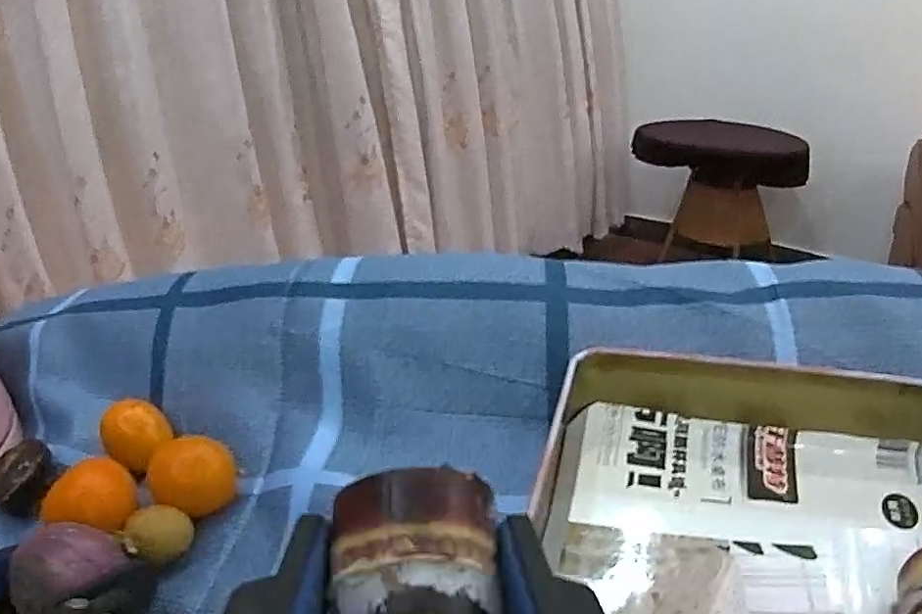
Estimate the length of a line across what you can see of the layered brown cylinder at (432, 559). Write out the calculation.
Physical size: about 3.0 cm
Edge pixels: (330, 567), (496, 554)
Size in pixels = sqrt((496 - 330)^2 + (567 - 554)^2) = 167 px
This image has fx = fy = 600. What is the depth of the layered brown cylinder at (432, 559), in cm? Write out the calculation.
Depth = focal length * physical size / size in pixels = 600 * 3.0 / 167 = 10.8 cm
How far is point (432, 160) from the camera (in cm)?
149.9
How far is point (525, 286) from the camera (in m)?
0.270
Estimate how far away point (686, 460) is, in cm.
22.2
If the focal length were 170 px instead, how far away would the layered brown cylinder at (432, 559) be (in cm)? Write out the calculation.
Depth = focal length * physical size / size in pixels = 170 * 3.0 / 167 = 3.1 cm
